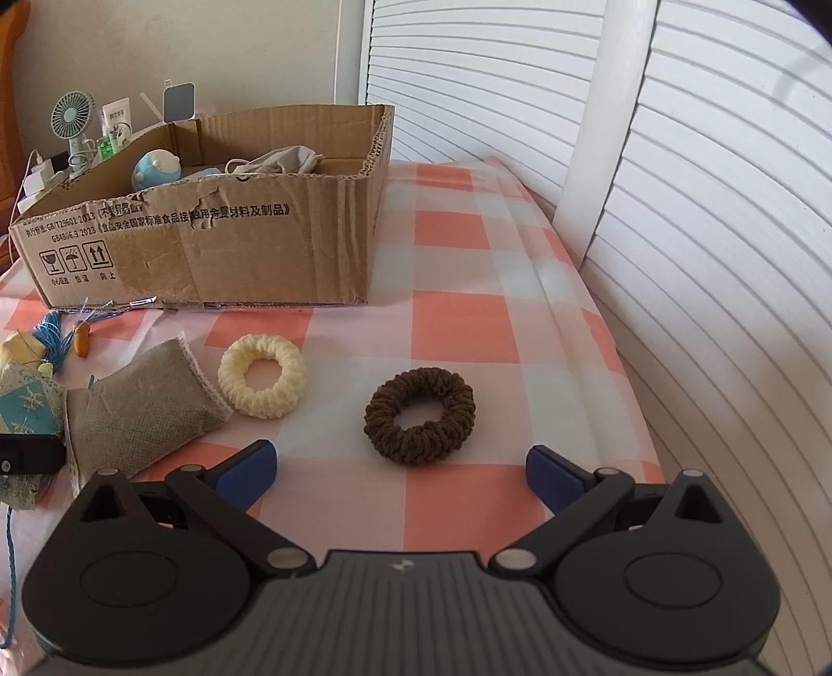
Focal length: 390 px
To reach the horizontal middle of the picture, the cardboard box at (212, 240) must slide right.
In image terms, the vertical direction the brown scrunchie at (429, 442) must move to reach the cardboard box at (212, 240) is up.
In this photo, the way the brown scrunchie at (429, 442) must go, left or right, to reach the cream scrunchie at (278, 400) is left.
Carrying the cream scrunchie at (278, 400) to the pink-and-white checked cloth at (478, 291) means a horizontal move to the right in the frame.
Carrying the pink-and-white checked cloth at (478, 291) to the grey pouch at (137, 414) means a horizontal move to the left in the frame.
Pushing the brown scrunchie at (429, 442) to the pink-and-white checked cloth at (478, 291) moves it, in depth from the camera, farther
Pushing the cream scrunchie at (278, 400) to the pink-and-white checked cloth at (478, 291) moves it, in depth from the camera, farther
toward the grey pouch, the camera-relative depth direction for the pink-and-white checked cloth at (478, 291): closer
